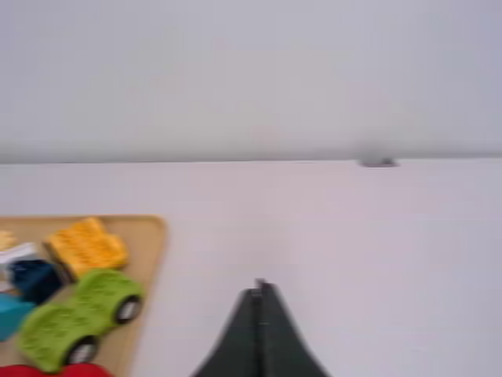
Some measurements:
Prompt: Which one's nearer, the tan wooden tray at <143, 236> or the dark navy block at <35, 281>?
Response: The dark navy block is closest.

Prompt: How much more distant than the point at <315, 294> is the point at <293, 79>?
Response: By about 20.7 centimeters.

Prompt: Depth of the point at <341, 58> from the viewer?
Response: Close to 50.9 centimeters.

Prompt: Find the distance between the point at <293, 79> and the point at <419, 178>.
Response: It comes to 27.2 centimeters.

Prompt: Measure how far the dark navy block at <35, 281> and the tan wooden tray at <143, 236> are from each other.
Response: 12.2 centimeters

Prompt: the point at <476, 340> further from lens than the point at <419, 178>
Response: nope

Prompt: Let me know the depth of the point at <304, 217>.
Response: It's about 42.5 centimeters away.

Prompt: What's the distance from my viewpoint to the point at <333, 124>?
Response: Roughly 57.2 centimeters.

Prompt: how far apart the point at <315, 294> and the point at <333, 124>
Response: My estimate is 35.4 centimeters.

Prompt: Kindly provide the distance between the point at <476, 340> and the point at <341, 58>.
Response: Estimated: 43.1 centimeters.

